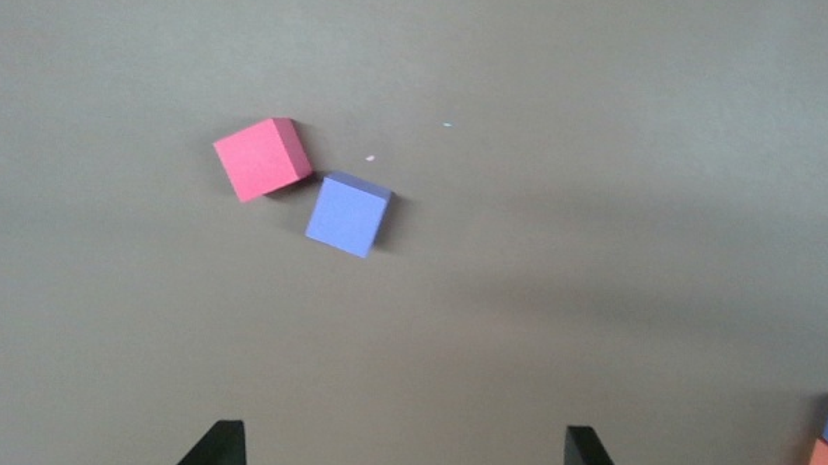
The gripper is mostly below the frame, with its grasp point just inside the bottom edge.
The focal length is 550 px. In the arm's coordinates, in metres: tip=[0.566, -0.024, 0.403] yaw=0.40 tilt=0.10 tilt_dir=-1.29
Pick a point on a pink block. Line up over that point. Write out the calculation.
Pink block: at (262, 157)
Going straight down, the gripper lands at: (434, 235)
Error right in the picture ≈ -0.153 m
Error up in the picture ≈ 0.085 m
Picture right, in the arm's axes = (cos(yaw), sin(yaw)) = (cos(0.40), sin(0.40)) = (0.921, 0.389)
Picture up, in the arm's axes = (-sin(yaw), cos(yaw)) = (-0.389, 0.921)
Move = error right × picture right + error up × picture up = -0.153 × (0.921, 0.389) + 0.085 × (-0.389, 0.921) = (-0.174, 0.019) m
Target = tip + move = (0.566, -0.024) + (-0.174, 0.019) = (0.392, -0.005) m
Distance to move = √((-0.174)² + 0.019²) = 0.175 m
Lined up already (within 0.02 m)? 0.175 ≥ 0.02, so no
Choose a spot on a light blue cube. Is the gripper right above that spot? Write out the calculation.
Light blue cube: at (346, 217)
Going straight down, the gripper lands at: (434, 235)
Error right in the picture ≈ -0.079 m
Error up in the picture ≈ 0.028 m
Picture right, in the arm's axes = (cos(yaw), sin(yaw)) = (cos(0.40), sin(0.40)) = (0.921, 0.389)
Picture up, in the arm's axes = (-sin(yaw), cos(yaw)) = (-0.389, 0.921)
Move = error right × picture right + error up × picture up = -0.079 × (0.921, 0.389) + 0.028 × (-0.389, 0.921) = (-0.084, -0.005) m
Target = tip + move = (0.566, -0.024) + (-0.084, -0.005) = (0.482, -0.029) m
Distance to move = √((-0.084)² + (-0.005)²) = 0.084 m
Lined up (within 0.02 m)? 0.084 ≥ 0.02, so no
